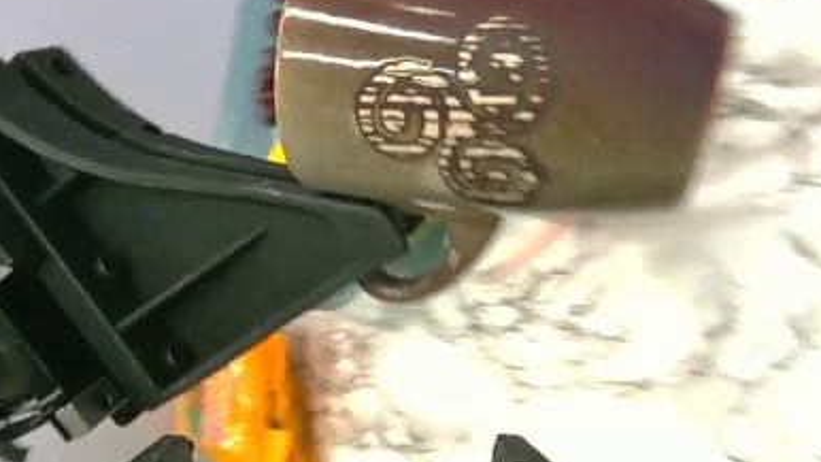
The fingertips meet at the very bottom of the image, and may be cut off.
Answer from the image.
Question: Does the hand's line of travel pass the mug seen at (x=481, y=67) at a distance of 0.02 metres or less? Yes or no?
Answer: no

